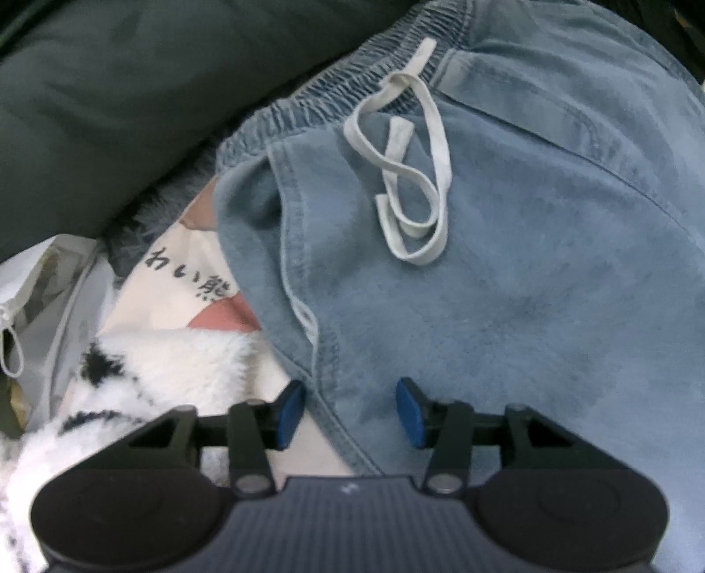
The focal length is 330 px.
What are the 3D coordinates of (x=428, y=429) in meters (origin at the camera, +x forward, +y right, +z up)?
(0.095, 0.025, -0.038)

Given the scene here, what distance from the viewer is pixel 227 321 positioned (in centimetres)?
17.1

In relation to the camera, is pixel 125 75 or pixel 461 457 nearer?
pixel 461 457

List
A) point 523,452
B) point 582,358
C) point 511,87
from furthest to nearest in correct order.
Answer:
point 511,87
point 582,358
point 523,452

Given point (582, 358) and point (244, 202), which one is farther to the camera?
point (244, 202)

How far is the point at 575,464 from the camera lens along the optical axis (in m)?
0.06

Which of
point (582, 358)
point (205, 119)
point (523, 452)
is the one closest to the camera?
point (523, 452)

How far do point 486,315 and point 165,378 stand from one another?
0.552 feet

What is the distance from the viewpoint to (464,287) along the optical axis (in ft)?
0.51

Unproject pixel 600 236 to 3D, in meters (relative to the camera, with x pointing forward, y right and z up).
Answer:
(0.139, 0.142, 0.041)

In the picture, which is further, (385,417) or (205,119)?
(205,119)

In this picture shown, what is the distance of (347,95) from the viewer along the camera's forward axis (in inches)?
6.92

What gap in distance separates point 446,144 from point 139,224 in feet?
0.81

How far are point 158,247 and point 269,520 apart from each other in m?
0.20

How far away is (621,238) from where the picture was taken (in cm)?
13.6

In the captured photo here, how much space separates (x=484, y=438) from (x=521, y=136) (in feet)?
0.57

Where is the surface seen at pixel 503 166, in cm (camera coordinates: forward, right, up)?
(15.8, 8.9, 8.1)

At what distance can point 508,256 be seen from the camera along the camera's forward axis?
151 mm

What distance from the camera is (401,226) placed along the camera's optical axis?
163mm

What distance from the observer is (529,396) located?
0.443 ft

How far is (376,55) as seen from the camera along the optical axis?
0.604 feet

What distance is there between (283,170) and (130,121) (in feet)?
0.42

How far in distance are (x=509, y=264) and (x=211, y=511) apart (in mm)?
160
